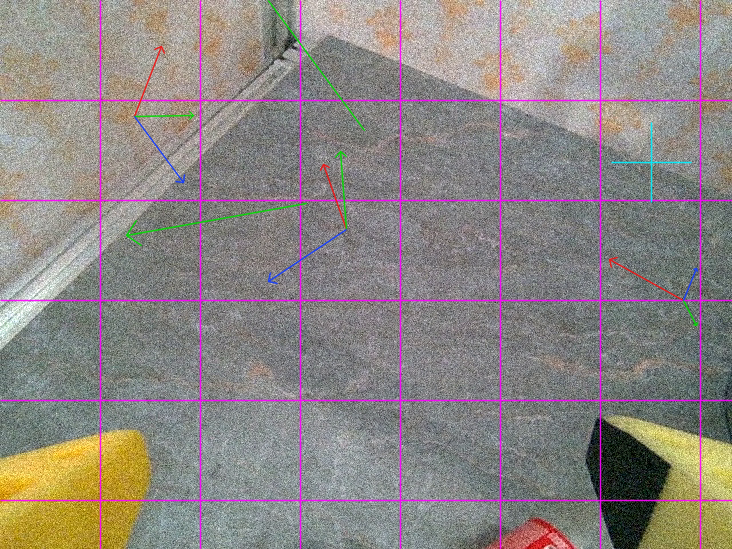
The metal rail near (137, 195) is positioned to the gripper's left.
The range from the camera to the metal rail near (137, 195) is 42.5 cm.
